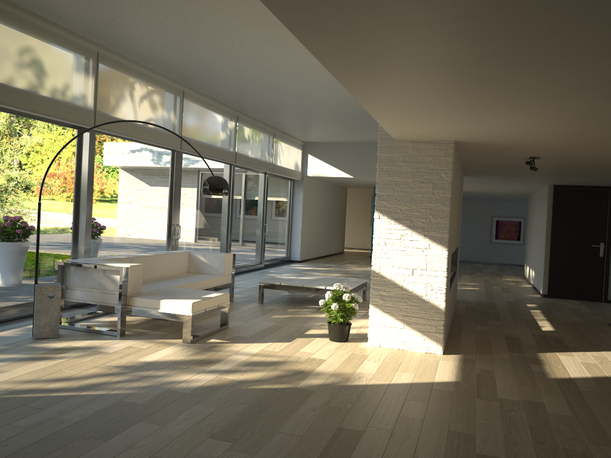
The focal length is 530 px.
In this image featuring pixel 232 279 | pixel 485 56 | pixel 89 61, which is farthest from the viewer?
pixel 232 279

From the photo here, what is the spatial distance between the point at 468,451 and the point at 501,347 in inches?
104

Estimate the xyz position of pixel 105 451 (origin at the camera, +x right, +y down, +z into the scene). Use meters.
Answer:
(-0.98, 1.13, 2.60)

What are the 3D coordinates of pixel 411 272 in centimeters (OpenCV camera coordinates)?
(98, 47, 490)

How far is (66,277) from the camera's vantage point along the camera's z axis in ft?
17.0

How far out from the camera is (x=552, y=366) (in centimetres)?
462

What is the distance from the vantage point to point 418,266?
4.89 m

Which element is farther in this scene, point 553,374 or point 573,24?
point 553,374

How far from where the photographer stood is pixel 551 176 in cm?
762

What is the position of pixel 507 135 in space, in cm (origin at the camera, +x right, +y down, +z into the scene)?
(167, -72, 438)

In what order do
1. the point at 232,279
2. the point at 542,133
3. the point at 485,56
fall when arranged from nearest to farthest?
the point at 485,56 → the point at 542,133 → the point at 232,279

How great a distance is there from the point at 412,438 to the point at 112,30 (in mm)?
4910

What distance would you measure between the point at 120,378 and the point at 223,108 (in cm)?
622

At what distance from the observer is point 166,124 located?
7510mm

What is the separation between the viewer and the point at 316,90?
7761 millimetres

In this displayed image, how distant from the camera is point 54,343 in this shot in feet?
14.9

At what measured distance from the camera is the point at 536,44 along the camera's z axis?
7.08 ft

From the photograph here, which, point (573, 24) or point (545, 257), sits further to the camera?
point (545, 257)

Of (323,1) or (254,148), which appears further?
(254,148)

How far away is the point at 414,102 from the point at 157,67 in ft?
15.2

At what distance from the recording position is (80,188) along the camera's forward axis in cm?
611

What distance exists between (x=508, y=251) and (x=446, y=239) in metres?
12.3

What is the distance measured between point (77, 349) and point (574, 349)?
4.68m
